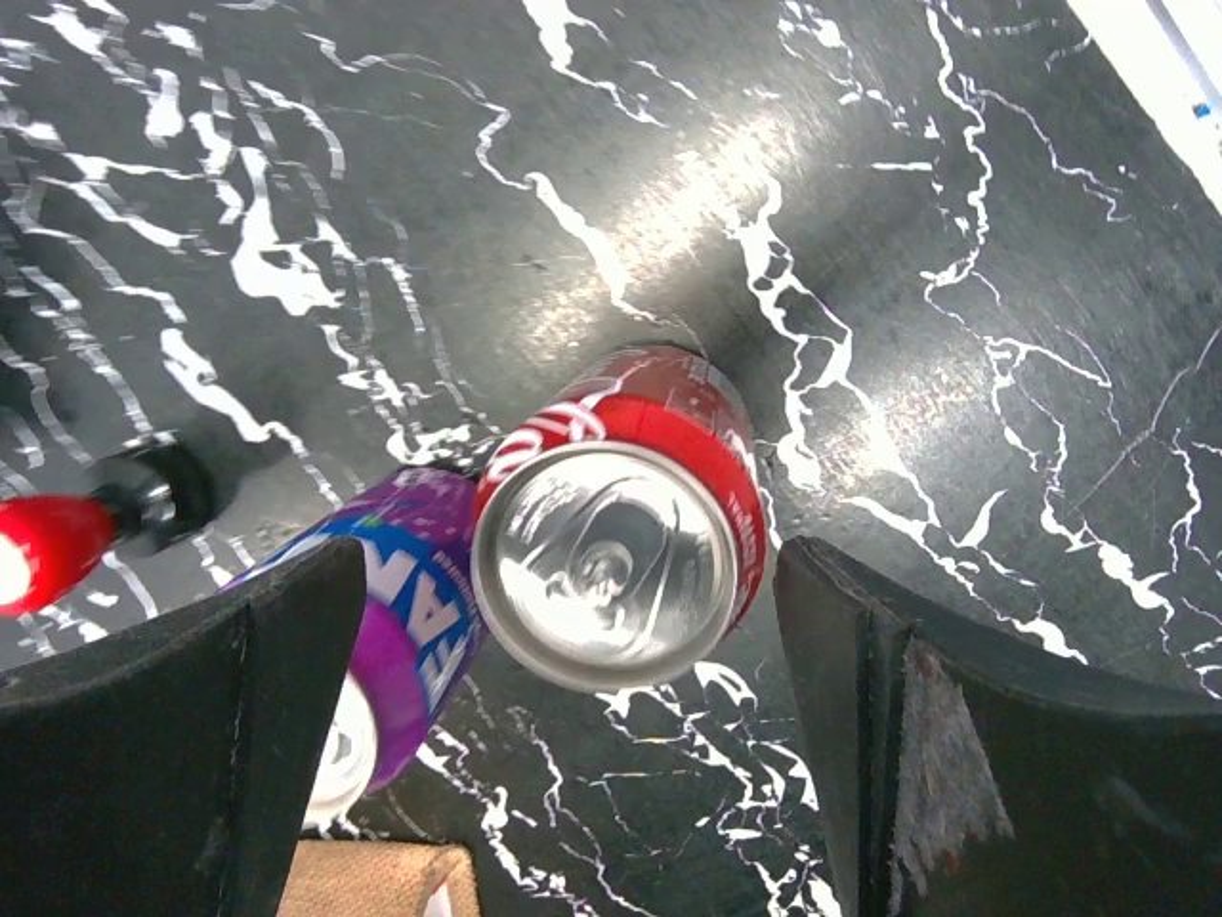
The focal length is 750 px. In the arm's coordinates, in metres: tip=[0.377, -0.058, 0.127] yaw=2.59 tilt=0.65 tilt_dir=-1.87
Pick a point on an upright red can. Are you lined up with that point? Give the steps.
Upright red can: pixel (621, 545)
Where the gripper would land if lowered vertically: (572, 548)
Gap right in the image: about 0.010 m
Gap up in the image: about 0.001 m
Image right, in the arm's axes = (cos(yaw), sin(yaw)) = (cos(2.59), sin(2.59)) = (-0.852, 0.524)
Image up, in the arm's axes = (-sin(yaw), cos(yaw)) = (-0.524, -0.852)
Move = gap right * image right + gap up * image up = 0.010 * (-0.852, 0.524) + 0.001 * (-0.524, -0.852) = (-0.009, 0.004) m
Goal = tip + move = (0.377, -0.058) + (-0.009, 0.004) = (0.368, -0.054) m
Distance to move = sqrt((-0.009)^2 + 0.004^2) = 0.010 m
Lined up (within 0.02 m)? 0.010 < 0.02, so yes
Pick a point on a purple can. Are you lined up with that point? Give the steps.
Purple can: pixel (392, 612)
Where the gripper would land if lowered vertically: (572, 548)
Gap right in the image: about -0.049 m
Gap up in the image: about -0.028 m
Image right, in the arm's axes = (cos(yaw), sin(yaw)) = (cos(2.59), sin(2.59)) = (-0.852, 0.524)
Image up, in the arm's axes = (-sin(yaw), cos(yaw)) = (-0.524, -0.852)
Move = gap right * image right + gap up * image up = -0.049 * (-0.852, 0.524) + (-0.028) * (-0.524, -0.852) = (0.056, -0.002) m
Goal = tip + move = (0.377, -0.058) + (0.056, -0.002) = (0.433, -0.060) m
Distance to move = sqrt(0.056^2 + (-0.002)^2) = 0.056 m
Lined up (within 0.02 m)? 0.056 >= 0.02, so no
